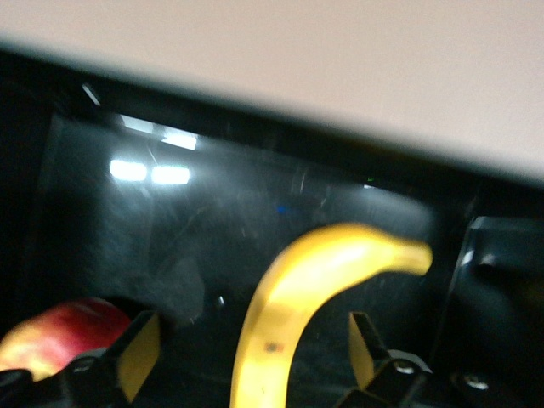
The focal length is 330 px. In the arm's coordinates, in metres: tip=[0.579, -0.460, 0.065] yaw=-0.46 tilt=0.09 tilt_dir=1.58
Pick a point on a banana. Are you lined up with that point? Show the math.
Banana: at (297, 297)
Spot straight below the gripper: (259, 314)
Offset right in the picture ~ 0.023 m
Offset up in the picture ~ 0.010 m
Picture right, in the arm's axes = (cos(yaw), sin(yaw)) = (cos(-0.46), sin(-0.46)) = (0.896, -0.444)
Picture up, in the arm's axes = (-sin(yaw), cos(yaw)) = (0.444, 0.896)
Move = offset right * picture right + offset up * picture up = 0.023 * (0.896, -0.444) + 0.010 * (0.444, 0.896) = (0.025, -0.001) m
Goal = tip + move = (0.579, -0.460) + (0.025, -0.001) = (0.604, -0.461) m
Length of the move = sqrt(0.025**2 + (-0.001)**2) = 0.025 m
Lined up (within 0.02 m)? 0.025 >= 0.02, so no
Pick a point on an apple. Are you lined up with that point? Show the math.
Apple: at (59, 336)
Spot straight below the gripper: (259, 314)
Offset right in the picture ~ -0.108 m
Offset up in the picture ~ -0.007 m
Picture right, in the arm's axes = (cos(yaw), sin(yaw)) = (cos(-0.46), sin(-0.46)) = (0.896, -0.444)
Picture up, in the arm's axes = (-sin(yaw), cos(yaw)) = (0.444, 0.896)
Move = offset right * picture right + offset up * picture up = -0.108 * (0.896, -0.444) + (-0.007) * (0.444, 0.896) = (-0.100, 0.042) m
Goal = tip + move = (0.579, -0.460) + (-0.100, 0.042) = (0.479, -0.418) m
Length of the move = sqrt((-0.100)**2 + 0.042**2) = 0.108 m
Lined up (within 0.02 m)? 0.108 >= 0.02, so no
